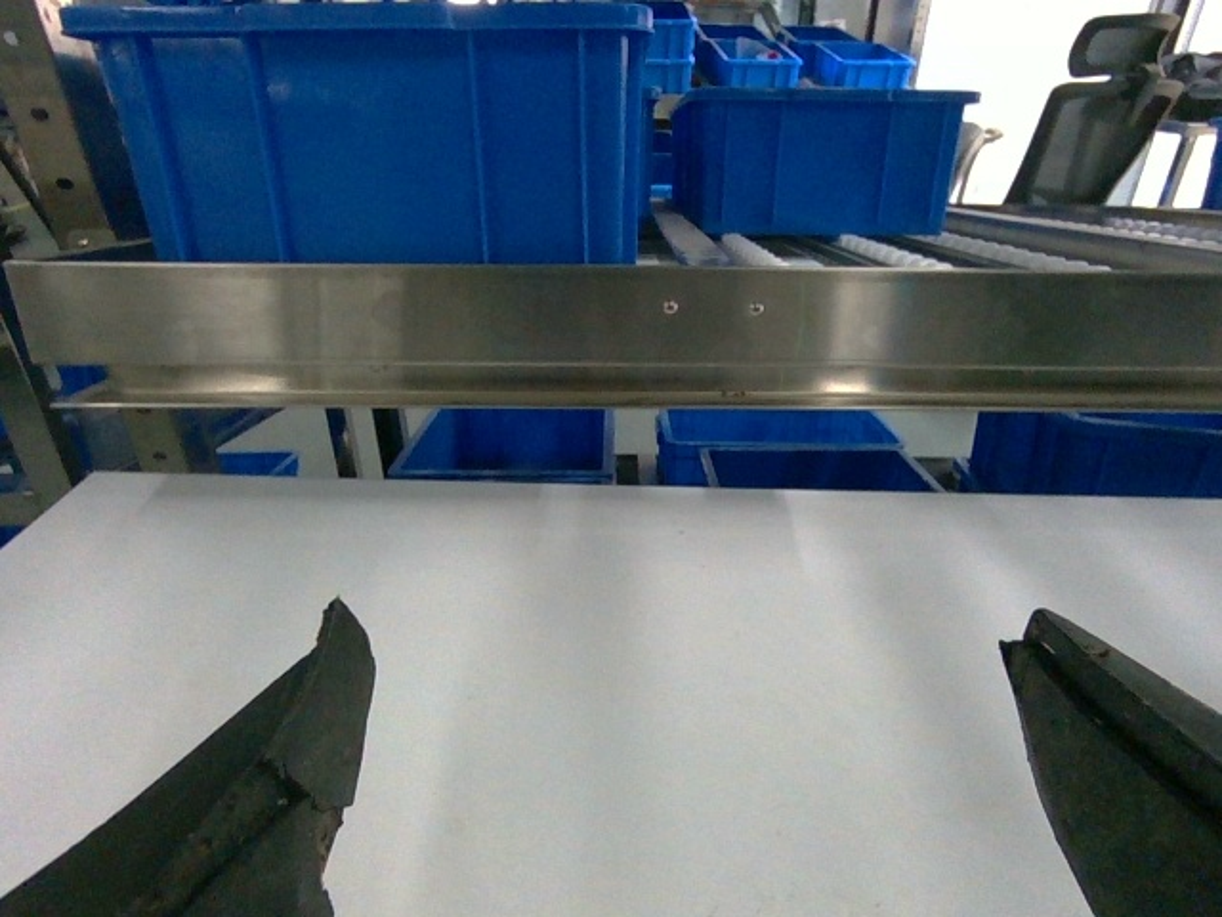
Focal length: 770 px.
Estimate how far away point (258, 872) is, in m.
0.080
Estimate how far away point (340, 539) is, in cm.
55.3
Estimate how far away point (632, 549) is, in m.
0.549
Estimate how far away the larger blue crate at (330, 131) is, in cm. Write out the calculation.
Real size ≈ 32.9 cm
Opposite edges: (123, 131), (636, 131)
Size in the image = 636 - 123 = 513 px
Depth = focal length * real size / size in the image = 770 * 32.9 / 513 = 49.4 cm
